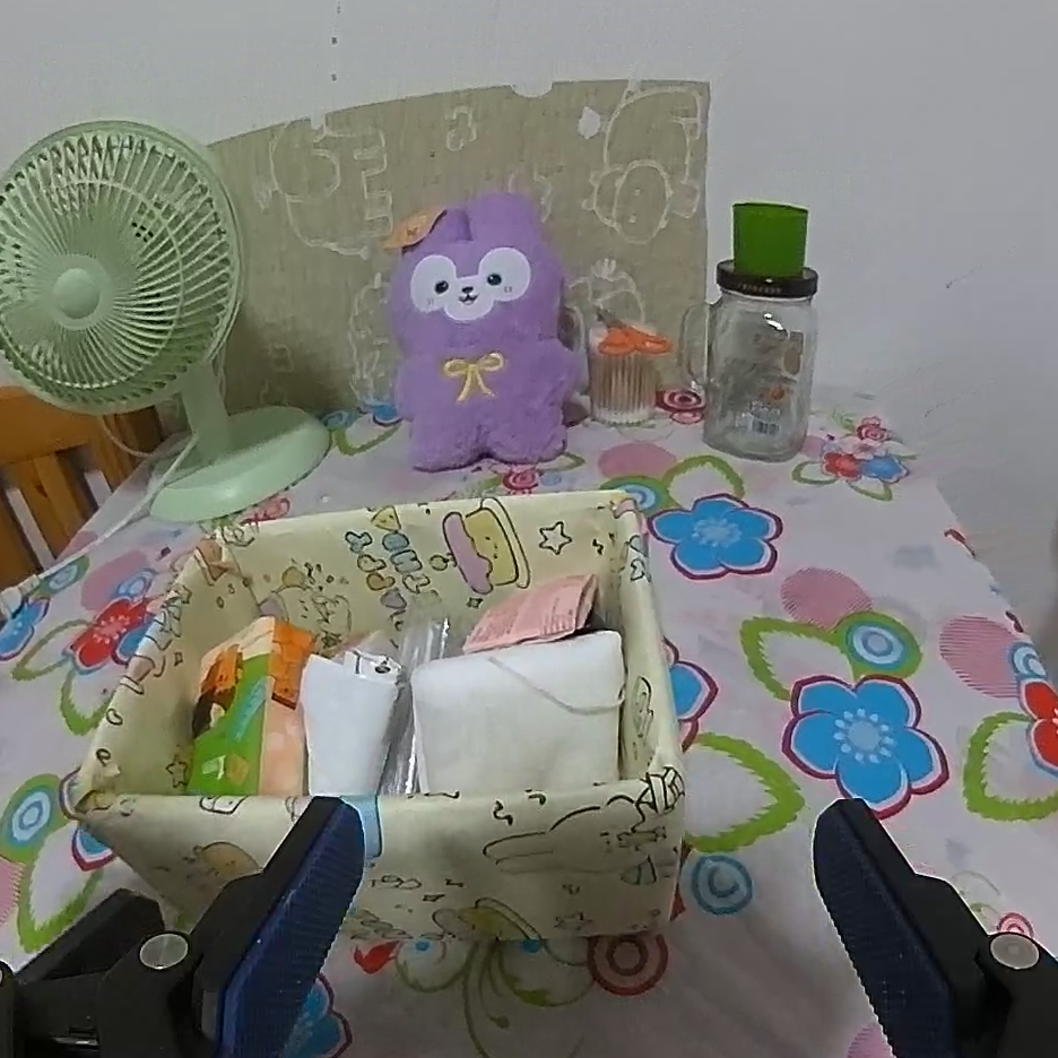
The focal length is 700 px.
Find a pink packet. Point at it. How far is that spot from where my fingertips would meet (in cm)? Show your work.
Where the fingertips would meet: pixel (593, 815), depth ≈ 12.9 cm
Pink packet: pixel (545, 612), depth ≈ 23.7 cm
Ahead = object depth - fingertip depth = 23.7 - 12.9 = 10.8 cm
Right of the fingertips ≈ -1.5 cm
Down from the fingertips ≈ -4.0 cm
Total distance = √(ahead² + right² + down²) = √(10.8² + (-1.5)² + (-4.0)²) = 11.6 cm
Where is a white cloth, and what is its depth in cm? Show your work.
Pixel: (508, 719)
Edge pixels: (416, 722), (619, 706)
Span in pixels = √((619 - 416)² + (722 - 706)²) = 204 px
Physical span ≈ 6.4 cm
Depth = focal length × physical span / span in pixels = 700 × 6.4 / 204 = 22.0 cm
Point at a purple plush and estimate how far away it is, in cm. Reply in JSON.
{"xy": [488, 372], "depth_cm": 46.8}
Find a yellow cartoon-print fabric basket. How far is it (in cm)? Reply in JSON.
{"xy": [564, 863], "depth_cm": 19.5}
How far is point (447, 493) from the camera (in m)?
0.48
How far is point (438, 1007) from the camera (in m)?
0.22
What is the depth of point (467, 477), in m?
0.50
